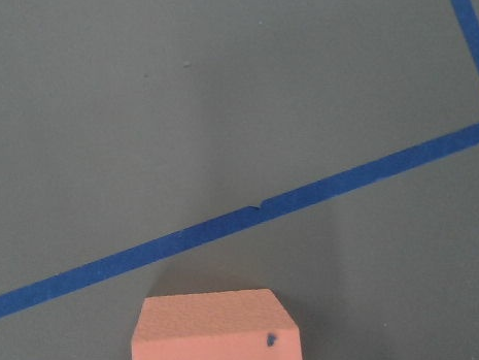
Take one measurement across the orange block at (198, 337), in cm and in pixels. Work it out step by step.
Real span ≈ 5.9 cm
Edges: (133, 337), (299, 337)
Span in the image = 299 - 133 = 166 px
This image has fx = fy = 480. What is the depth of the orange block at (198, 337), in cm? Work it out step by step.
Distance = focal length × real span / span in the image = 480 × 5.9 / 166 = 17.1 cm
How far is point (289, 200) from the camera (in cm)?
23.3
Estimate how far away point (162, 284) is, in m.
0.23
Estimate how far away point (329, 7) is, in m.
0.24
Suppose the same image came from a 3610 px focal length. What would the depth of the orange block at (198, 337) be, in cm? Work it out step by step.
Distance = focal length × real span / span in the image = 3610 × 5.9 / 166 = 128.3 cm
